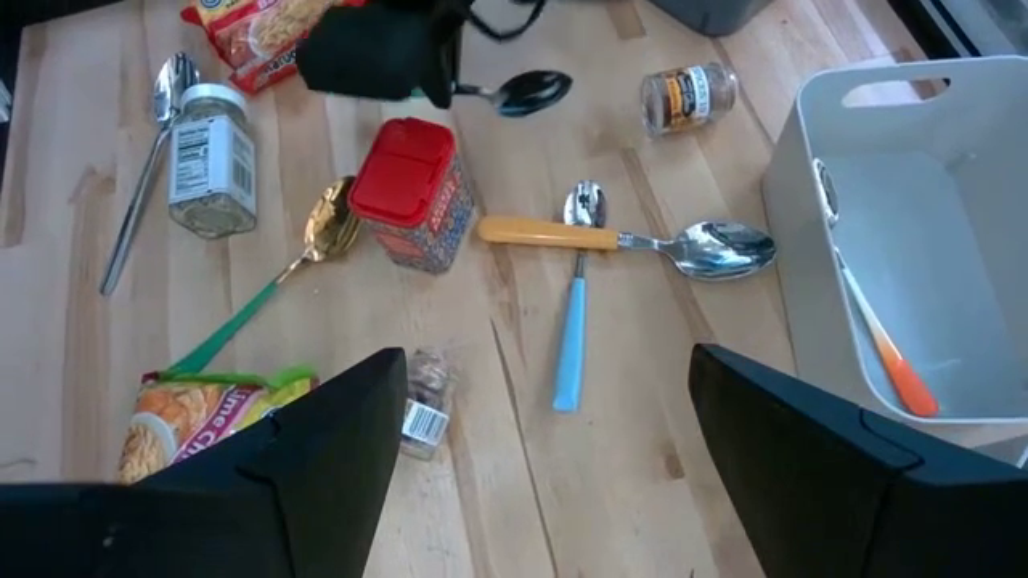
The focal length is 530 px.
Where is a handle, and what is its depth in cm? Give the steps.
Location: (501, 230)
Opposite edges: (477, 228), (617, 237)
Apparent size = sqrt((617 - 477)^2 + (237 - 228)^2) = 140 px
Physical size ≈ 9.4 cm
Depth = focal length * physical size / apparent size = 530 * 9.4 / 140 = 35.6 cm
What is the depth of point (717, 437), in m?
0.096
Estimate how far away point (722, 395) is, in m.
0.094
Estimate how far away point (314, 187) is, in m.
0.396
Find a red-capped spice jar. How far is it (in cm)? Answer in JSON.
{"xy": [412, 203], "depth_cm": 28.9}
